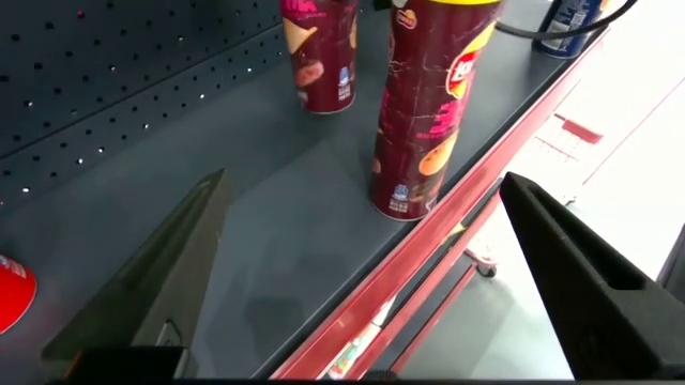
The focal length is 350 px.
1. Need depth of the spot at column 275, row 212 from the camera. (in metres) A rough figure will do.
0.33 metres
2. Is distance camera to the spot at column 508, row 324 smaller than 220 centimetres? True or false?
true
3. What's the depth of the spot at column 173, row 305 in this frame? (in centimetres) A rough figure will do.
8 centimetres
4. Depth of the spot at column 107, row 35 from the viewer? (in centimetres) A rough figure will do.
32 centimetres
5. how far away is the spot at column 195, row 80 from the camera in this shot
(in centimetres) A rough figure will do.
41 centimetres
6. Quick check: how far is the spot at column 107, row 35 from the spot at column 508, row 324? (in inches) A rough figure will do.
49 inches
